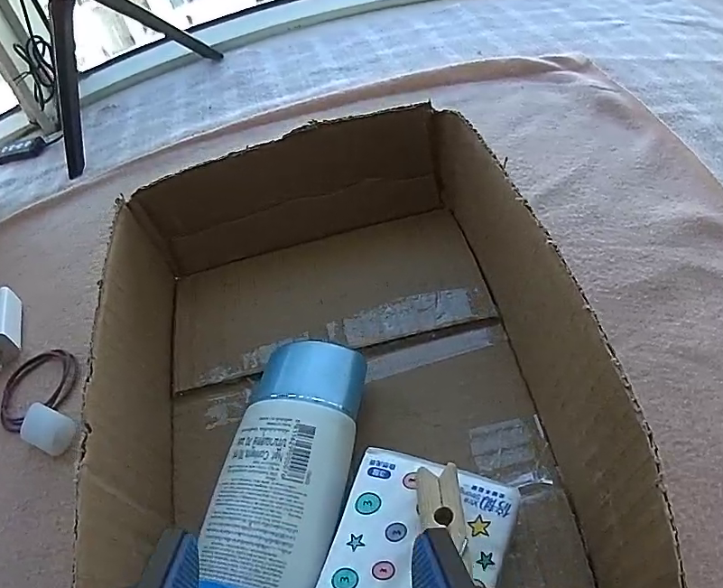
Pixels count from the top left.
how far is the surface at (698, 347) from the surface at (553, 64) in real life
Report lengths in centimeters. approx 26 cm
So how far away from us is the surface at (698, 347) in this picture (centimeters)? I'd estimate 22 cm.
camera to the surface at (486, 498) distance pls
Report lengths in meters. About 0.16 m from the camera.
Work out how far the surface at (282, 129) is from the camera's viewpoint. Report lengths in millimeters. It's 393 mm away.
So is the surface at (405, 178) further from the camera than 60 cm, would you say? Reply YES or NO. NO
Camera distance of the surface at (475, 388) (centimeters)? About 23 cm from the camera.
